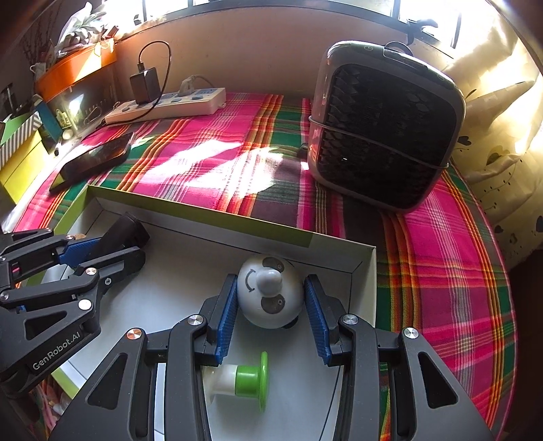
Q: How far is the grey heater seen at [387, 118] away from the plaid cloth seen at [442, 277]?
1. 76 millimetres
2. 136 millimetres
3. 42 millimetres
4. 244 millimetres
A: 2
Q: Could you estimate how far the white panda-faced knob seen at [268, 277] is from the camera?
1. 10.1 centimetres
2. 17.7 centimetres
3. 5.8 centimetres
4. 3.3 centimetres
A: 1
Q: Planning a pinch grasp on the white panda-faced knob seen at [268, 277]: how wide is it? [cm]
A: 1.3 centimetres
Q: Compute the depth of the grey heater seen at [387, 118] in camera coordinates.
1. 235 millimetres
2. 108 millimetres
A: 2
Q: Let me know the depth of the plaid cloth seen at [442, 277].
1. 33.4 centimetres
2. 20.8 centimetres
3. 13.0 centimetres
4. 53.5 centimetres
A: 3
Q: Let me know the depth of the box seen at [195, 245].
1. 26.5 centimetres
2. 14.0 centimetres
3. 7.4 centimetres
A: 2
